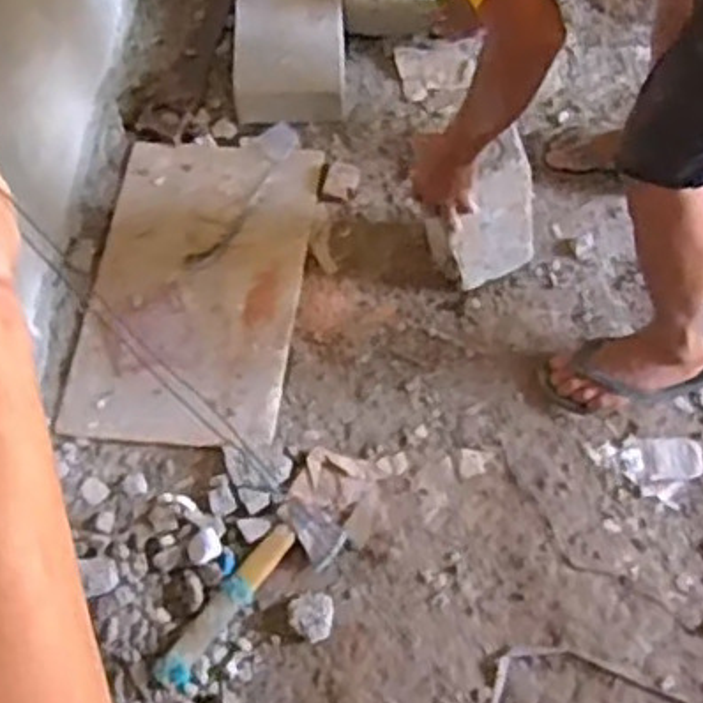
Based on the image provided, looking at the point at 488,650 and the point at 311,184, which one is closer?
the point at 488,650

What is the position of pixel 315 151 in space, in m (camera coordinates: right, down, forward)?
(-0.066, -0.368, 1.917)

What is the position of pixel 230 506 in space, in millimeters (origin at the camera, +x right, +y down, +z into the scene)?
(-182, 233, 1592)

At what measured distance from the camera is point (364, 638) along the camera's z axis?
59.92 inches

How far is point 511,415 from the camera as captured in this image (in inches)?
67.28

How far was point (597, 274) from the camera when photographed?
1.787m

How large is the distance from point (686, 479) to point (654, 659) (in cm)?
28.5

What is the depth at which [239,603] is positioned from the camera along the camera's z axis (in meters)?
1.526

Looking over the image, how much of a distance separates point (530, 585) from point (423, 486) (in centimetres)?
22.2

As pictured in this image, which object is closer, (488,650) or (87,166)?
(488,650)

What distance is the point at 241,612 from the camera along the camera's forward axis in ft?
4.990

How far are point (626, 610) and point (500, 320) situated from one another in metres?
0.517

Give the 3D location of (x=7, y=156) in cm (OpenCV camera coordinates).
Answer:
(-52.5, -29.9, 161.4)

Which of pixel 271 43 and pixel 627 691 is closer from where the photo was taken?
pixel 627 691

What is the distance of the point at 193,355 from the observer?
1725 millimetres

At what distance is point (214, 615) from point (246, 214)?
0.713m

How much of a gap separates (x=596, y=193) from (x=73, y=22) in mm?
949

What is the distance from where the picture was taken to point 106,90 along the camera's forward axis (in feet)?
6.277

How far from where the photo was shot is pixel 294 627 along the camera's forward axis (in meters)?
1.515

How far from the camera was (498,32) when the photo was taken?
1.246 metres

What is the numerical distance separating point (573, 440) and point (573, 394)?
0.243 ft
